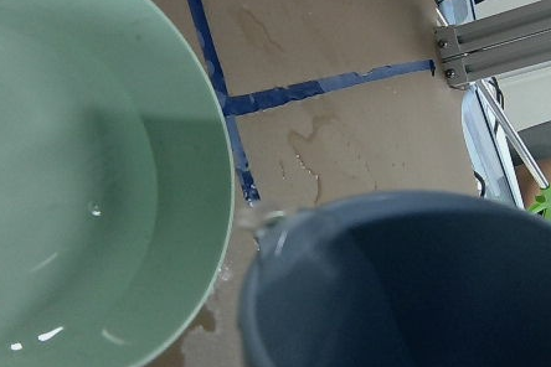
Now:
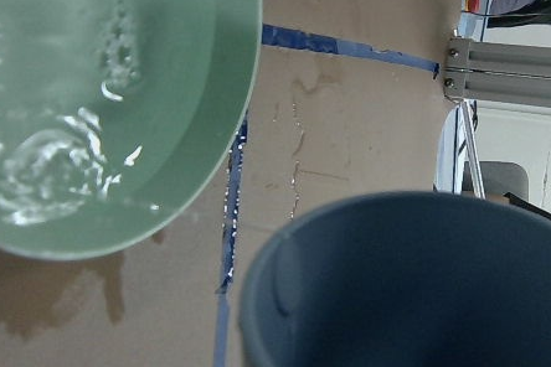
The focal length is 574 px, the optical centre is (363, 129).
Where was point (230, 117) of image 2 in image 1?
[220, 197]
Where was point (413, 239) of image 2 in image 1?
[402, 252]
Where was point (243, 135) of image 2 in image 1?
[257, 203]
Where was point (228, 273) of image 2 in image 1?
hidden
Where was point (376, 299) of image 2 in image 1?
[391, 318]
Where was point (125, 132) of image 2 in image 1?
[135, 246]
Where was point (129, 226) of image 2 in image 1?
[160, 331]
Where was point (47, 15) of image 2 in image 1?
[26, 173]
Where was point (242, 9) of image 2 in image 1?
[198, 97]
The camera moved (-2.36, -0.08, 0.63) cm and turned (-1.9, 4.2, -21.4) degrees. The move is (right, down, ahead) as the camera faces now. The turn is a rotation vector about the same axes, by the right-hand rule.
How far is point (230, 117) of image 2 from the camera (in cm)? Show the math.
Same point in image 1: (220, 197)
Lens distortion: small
Without the rotation = (220, 197) rotated by (1.9, -4.2, 21.4) degrees = (164, 114)
Disparity in x = 164 - 230 = -66 px
Pixels from centre = 164 - 363 = -199 px
Depth = (focal length * move right - pixels from centre * move ahead) / disparity = (574 * (-2.36) - (-199) * 0.63) / (-66) = (-1354.64 - (-125.37)) / (-66) = -1229.27 / (-66) = 18.6 cm
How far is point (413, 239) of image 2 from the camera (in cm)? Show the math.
Same point in image 1: (402, 252)
Lens distortion: small
Without the rotation = (402, 252) rotated by (1.9, -4.2, 21.4) degrees = (317, 231)
Disparity in x = 317 - 413 = -96 px
Pixels from centre = 317 - 363 = -46 px
Depth = (focal length * move right - pixels from centre * move ahead) / disparity = (574 * (-2.36) - (-46) * 0.63) / (-96) = (-1354.64 - (-28.98)) / (-96) = -1325.66 / (-96) = 13.8 cm
